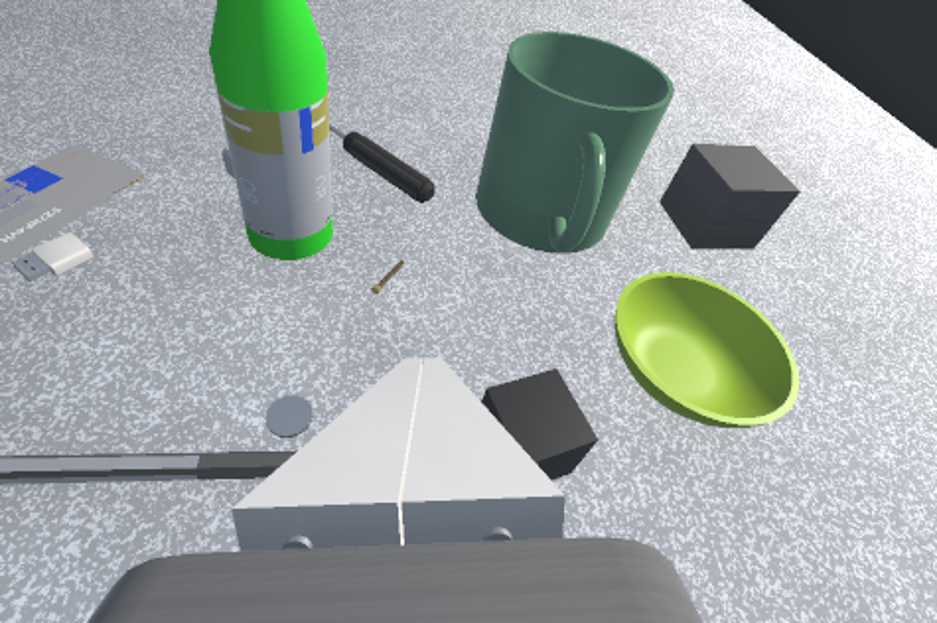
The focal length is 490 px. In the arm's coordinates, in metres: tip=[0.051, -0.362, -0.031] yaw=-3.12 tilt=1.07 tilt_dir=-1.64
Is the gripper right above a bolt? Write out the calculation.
Bolt: at (377, 286)
Where the gripper would land if it went straight down: (411, 429)
Error right in the picture ~ -0.020 m
Error up in the picture ~ 0.073 m
Picture right, in the arm's axes = (cos(yaw), sin(yaw)) = (cos(-3.12), sin(-3.12)) = (-1.000, -0.022)
Picture up, in the arm's axes = (-sin(yaw), cos(yaw)) = (0.022, -1.000)
Move = error right * picture right + error up * picture up = -0.020 * (-1.000, -0.022) + 0.073 * (0.022, -1.000) = (0.022, -0.073) m
Target = tip + move = (0.051, -0.362) + (0.022, -0.073) = (0.073, -0.435) m
Length of the move = sqrt(0.022**2 + (-0.073)**2) = 0.076 m
Lined up (within 0.02 m)? 0.076 >= 0.02, so no
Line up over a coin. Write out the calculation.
Coin: at (288, 416)
Where the gripper would land if it went straight down: (411, 429)
Error right in the picture ~ -0.050 m
Error up in the picture ~ 0.002 m
Picture right, in the arm's axes = (cos(yaw), sin(yaw)) = (cos(-3.12), sin(-3.12)) = (-1.000, -0.022)
Picture up, in the arm's axes = (-sin(yaw), cos(yaw)) = (0.022, -1.000)
Move = error right * picture right + error up * picture up = -0.050 * (-1.000, -0.022) + 0.002 * (0.022, -1.000) = (0.050, -0.001) m
Target = tip + move = (0.051, -0.362) + (0.050, -0.001) = (0.101, -0.363) m
Length of the move = sqrt(0.050**2 + (-0.001)**2) = 0.050 m
Already lined up (within 0.02 m)? 0.050 >= 0.02, so no
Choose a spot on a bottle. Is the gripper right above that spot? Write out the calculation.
Bottle: at (271, 85)
Where the gripper would land if it went straight down: (411, 429)
Error right in the picture ~ -0.066 m
Error up in the picture ~ 0.091 m
Picture right, in the arm's axes = (cos(yaw), sin(yaw)) = (cos(-3.12), sin(-3.12)) = (-1.000, -0.022)
Picture up, in the arm's axes = (-sin(yaw), cos(yaw)) = (0.022, -1.000)
Move = error right * picture right + error up * picture up = -0.066 * (-1.000, -0.022) + 0.091 * (0.022, -1.000) = (0.068, -0.090) m
Target = tip + move = (0.051, -0.362) + (0.068, -0.090) = (0.119, -0.452) m
Length of the move = sqrt(0.068**2 + (-0.090)**2) = 0.113 m
Lined up (within 0.02 m)? 0.113 >= 0.02, so no
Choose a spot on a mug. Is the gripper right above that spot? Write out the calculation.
Mug: at (557, 137)
Where the gripper would land if it went straight down: (411, 429)
Error right in the picture ~ 0.062 m
Error up in the picture ~ 0.120 m
Picture right, in the arm's axes = (cos(yaw), sin(yaw)) = (cos(-3.12), sin(-3.12)) = (-1.000, -0.022)
Picture up, in the arm's axes = (-sin(yaw), cos(yaw)) = (0.022, -1.000)
Move = error right * picture right + error up * picture up = 0.062 * (-1.000, -0.022) + 0.120 * (0.022, -1.000) = (-0.059, -0.121) m
Target = tip + move = (0.051, -0.362) + (-0.059, -0.121) = (-0.008, -0.483) m
Length of the move = sqrt((-0.059)**2 + (-0.121)**2) = 0.135 m
Lined up (within 0.02 m)? 0.135 >= 0.02, so no
